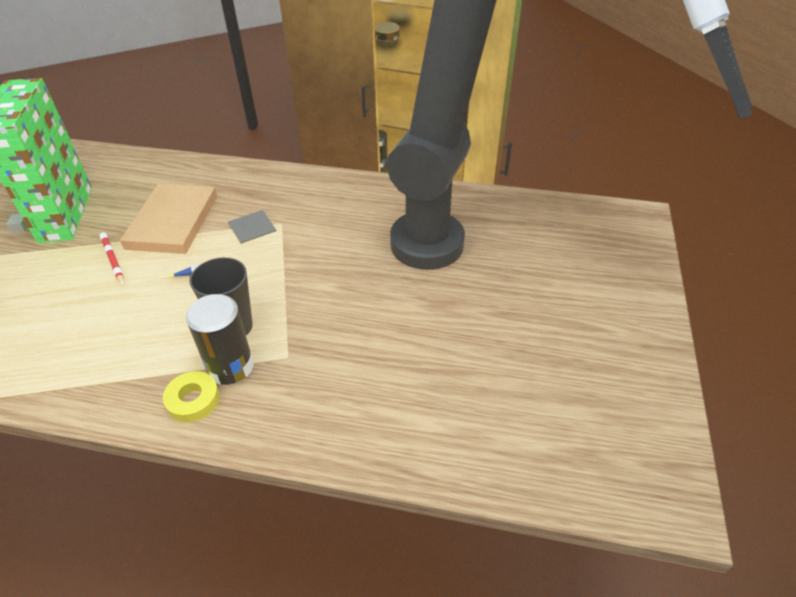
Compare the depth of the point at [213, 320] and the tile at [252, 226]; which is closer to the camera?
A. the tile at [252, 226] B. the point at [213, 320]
B. the point at [213, 320]
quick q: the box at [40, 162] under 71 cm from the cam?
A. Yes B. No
B. No
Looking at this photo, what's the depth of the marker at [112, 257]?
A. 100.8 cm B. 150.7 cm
A. 100.8 cm
